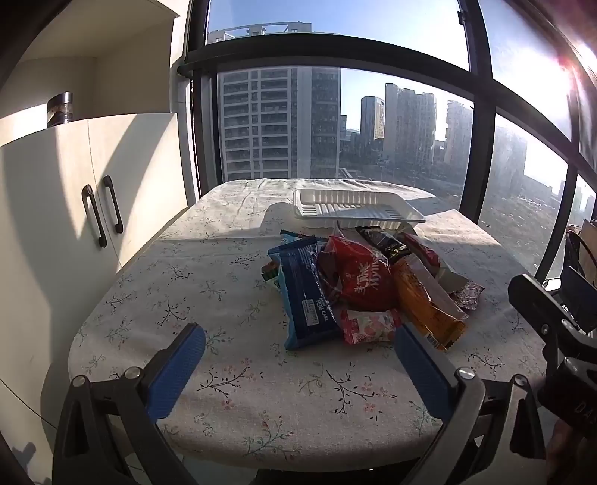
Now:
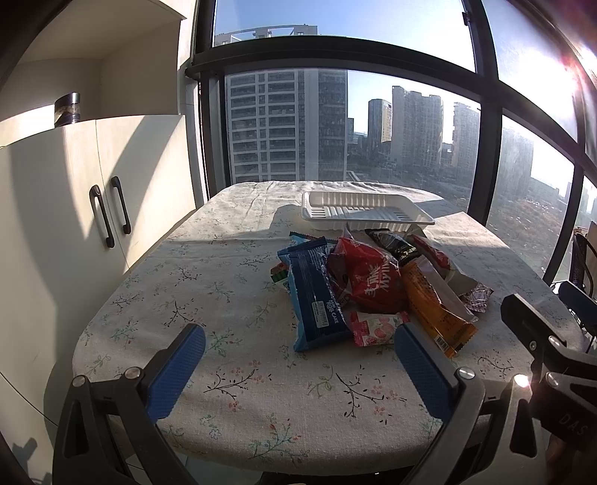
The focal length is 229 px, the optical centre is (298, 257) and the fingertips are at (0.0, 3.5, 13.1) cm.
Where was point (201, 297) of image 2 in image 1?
[193, 296]
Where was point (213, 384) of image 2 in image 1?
[206, 382]
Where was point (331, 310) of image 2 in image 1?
[321, 308]
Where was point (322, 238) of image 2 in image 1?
[313, 237]
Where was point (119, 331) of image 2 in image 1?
[113, 331]
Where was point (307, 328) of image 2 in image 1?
[297, 326]
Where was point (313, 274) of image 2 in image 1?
[303, 272]
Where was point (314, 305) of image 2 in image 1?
[304, 304]
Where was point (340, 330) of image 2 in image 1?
[330, 328]
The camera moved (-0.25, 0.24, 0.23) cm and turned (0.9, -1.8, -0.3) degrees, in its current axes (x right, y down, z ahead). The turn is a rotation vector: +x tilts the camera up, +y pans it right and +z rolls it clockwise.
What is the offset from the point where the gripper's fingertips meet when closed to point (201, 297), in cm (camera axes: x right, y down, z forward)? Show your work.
In image 1: (193, 296)
Lens distortion: small
Without the rotation = (193, 296) rotated by (-0.9, 1.8, 0.3) degrees = (201, 299)
Parallax in y = 299 - 297 = 2 px, too small to triangulate
Estimated depth ≈ 26.8 cm
Right of the camera ≈ -12.3 cm
Down from the camera ≈ 5.0 cm
From the fingertips = (right, down, depth) - fingertips = (-12.3, 5.0, 26.8) - (0.0, 3.5, 13.1) = (-12.3, 1.5, 13.7) cm
Between the fingers? no
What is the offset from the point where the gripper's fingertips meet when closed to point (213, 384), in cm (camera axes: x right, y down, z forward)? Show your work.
In image 1: (206, 382)
Lens distortion: too large to triangulate
Estimated depth ≈ 16.6 cm
Right of the camera ≈ -7.3 cm
Down from the camera ≈ 11.0 cm
From the fingertips = (right, down, depth) - fingertips = (-7.3, 11.0, 16.6) - (0.0, 3.5, 13.1) = (-7.3, 7.5, 3.5) cm
Between the fingers? no
